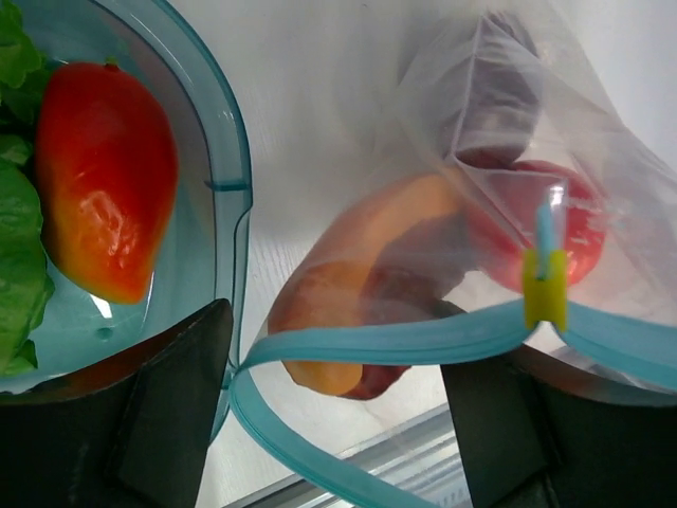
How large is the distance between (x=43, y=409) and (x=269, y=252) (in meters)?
0.226

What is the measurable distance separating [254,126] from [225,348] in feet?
0.499

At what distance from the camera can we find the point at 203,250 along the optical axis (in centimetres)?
25.8

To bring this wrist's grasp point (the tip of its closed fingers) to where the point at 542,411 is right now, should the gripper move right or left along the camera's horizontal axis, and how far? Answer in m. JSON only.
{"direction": "right", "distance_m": 0.038}

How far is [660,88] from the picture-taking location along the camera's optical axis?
0.374 metres

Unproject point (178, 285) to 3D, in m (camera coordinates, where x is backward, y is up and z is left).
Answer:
(-0.260, -0.017, 0.102)

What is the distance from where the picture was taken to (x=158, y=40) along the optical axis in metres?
0.146

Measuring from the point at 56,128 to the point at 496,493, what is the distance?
0.672 feet

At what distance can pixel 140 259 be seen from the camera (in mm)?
202

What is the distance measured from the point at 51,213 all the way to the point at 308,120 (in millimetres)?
148

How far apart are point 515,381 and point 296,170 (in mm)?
209

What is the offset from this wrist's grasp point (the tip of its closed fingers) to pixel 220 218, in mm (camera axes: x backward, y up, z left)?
(-25, 36, 49)

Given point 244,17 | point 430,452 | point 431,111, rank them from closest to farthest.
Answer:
point 244,17 → point 431,111 → point 430,452

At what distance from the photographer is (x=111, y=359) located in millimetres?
89

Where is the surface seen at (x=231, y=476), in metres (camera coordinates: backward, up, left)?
(-0.337, -0.180, 0.090)

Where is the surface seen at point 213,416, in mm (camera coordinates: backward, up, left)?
(-124, -48, 39)

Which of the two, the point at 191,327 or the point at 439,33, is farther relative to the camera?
the point at 439,33

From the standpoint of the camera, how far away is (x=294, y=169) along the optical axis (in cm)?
26.4

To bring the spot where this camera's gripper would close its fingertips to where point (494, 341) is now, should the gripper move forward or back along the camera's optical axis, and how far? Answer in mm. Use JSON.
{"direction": "back", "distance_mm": 48}

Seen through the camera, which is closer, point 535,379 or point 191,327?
point 535,379

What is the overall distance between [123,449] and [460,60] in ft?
0.952

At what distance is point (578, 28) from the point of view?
312mm

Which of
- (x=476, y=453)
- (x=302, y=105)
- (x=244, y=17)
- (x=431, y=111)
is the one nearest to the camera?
(x=476, y=453)

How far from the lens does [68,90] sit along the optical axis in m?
0.174

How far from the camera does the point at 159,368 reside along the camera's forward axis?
8.8cm

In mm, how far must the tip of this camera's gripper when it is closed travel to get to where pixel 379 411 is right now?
262

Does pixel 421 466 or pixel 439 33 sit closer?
pixel 439 33
